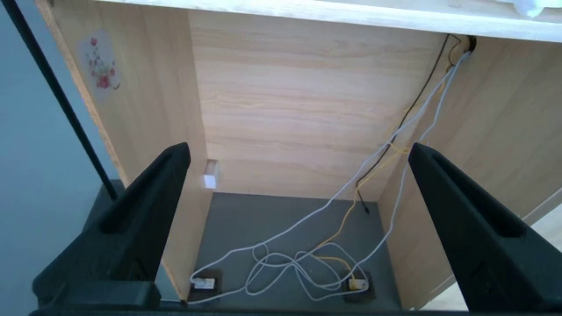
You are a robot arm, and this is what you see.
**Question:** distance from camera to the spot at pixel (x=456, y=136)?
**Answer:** ~857 mm

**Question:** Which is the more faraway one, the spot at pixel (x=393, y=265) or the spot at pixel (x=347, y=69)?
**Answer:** the spot at pixel (x=393, y=265)

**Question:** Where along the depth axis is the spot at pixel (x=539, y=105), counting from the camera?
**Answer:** ~614 mm

